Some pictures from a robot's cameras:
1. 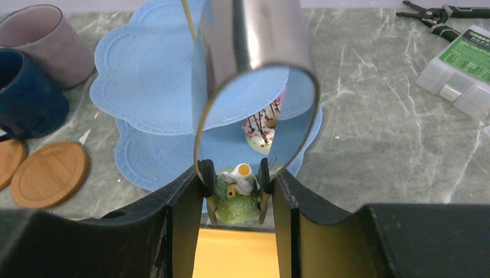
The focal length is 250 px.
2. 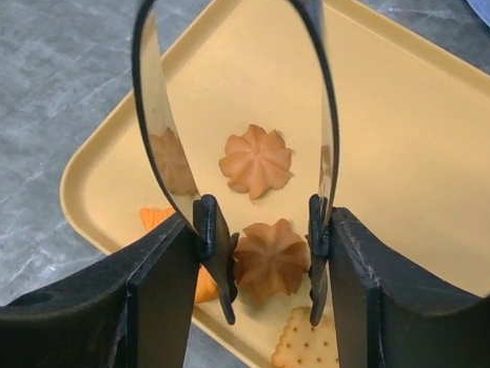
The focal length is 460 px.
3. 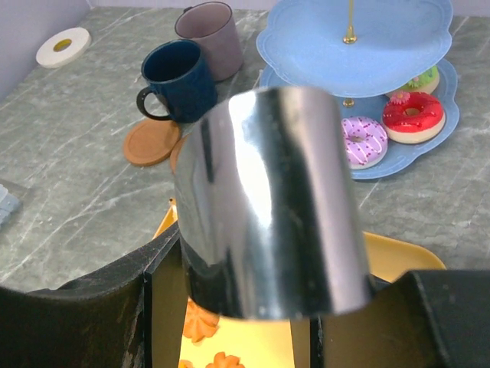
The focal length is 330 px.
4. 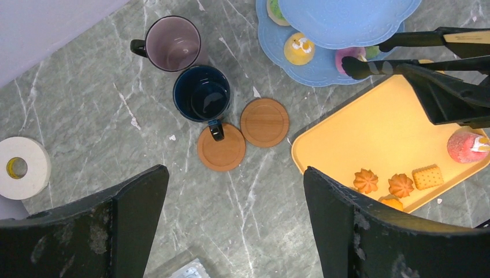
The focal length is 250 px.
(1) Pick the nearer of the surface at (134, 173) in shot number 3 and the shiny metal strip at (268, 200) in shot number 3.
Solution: shiny metal strip at (268, 200) in shot number 3
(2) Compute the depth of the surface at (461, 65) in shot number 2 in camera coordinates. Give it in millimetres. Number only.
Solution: 276
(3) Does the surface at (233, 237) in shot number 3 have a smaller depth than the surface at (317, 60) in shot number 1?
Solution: Yes.
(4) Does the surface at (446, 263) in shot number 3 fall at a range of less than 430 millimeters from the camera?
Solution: Yes.
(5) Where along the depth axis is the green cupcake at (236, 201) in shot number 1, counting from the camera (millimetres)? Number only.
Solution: 136
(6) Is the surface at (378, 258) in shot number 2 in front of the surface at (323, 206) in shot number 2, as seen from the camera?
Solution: Yes.
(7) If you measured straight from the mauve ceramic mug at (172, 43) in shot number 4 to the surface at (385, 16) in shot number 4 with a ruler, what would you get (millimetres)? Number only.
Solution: 343
